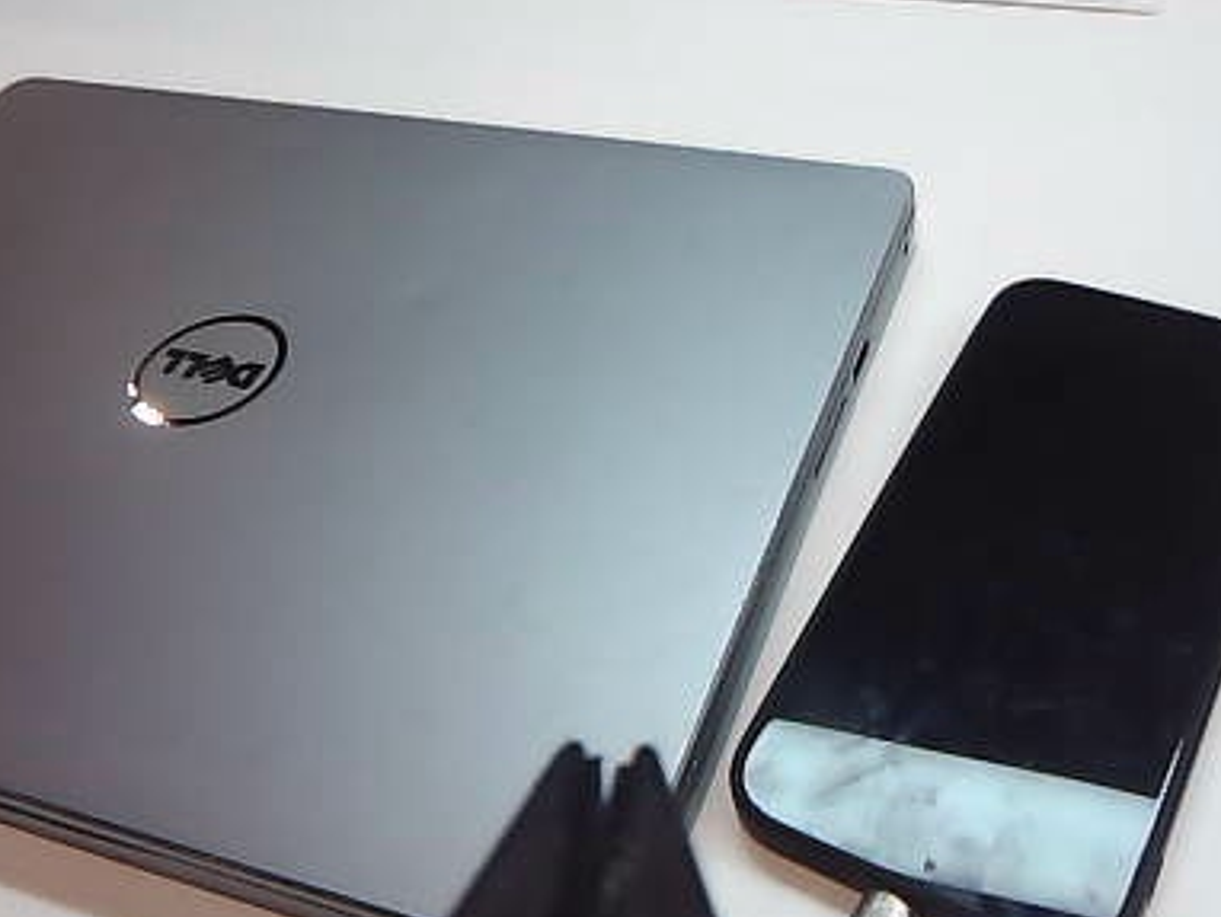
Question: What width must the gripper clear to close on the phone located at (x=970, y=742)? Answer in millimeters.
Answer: About 79 millimeters, judging by the image.

